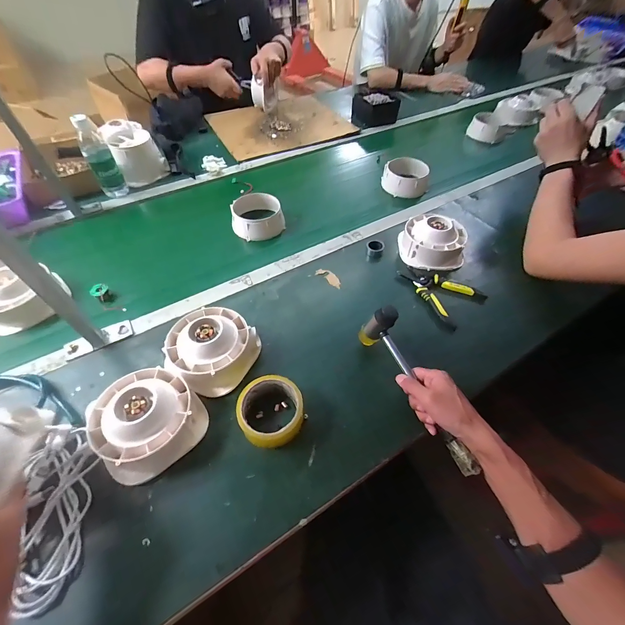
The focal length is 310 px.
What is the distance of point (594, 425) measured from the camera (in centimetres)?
81.2

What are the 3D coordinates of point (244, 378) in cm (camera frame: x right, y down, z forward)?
(-11.1, 10.7, 50.1)

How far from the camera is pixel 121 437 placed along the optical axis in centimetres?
38.9

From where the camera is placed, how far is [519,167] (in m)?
0.785

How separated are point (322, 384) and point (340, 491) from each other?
0.153 meters

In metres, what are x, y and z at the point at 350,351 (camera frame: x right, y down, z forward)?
(0.067, 0.068, 0.539)

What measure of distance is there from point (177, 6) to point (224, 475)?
1.385 meters

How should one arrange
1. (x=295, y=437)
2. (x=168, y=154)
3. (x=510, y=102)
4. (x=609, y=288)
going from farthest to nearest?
(x=510, y=102) > (x=168, y=154) > (x=609, y=288) > (x=295, y=437)

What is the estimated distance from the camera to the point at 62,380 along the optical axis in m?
0.494

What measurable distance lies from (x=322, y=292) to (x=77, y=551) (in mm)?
509

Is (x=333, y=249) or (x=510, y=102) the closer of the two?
(x=333, y=249)

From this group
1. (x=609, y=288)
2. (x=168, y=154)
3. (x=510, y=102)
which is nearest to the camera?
(x=609, y=288)

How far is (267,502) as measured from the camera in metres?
0.395

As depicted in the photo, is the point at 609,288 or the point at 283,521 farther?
the point at 609,288

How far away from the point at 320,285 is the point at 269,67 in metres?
0.856

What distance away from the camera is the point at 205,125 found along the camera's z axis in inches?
41.60

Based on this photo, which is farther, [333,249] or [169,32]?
[169,32]

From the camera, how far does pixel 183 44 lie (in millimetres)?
1072

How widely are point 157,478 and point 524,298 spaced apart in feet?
2.566

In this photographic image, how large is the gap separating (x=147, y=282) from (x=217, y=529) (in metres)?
0.504

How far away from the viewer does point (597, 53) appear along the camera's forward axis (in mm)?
1294

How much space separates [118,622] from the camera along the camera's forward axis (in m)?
0.330

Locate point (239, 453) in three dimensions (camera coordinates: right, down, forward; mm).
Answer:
(-101, 197, 429)
